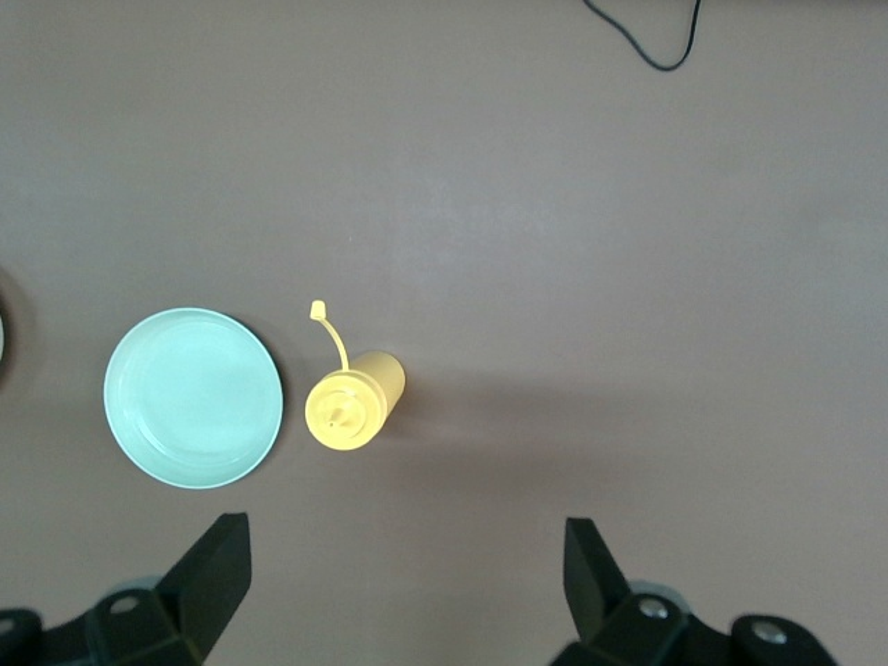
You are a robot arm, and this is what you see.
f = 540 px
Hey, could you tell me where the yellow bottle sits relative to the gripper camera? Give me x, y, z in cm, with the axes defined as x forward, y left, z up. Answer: [41.8, 7.6, -5.5]
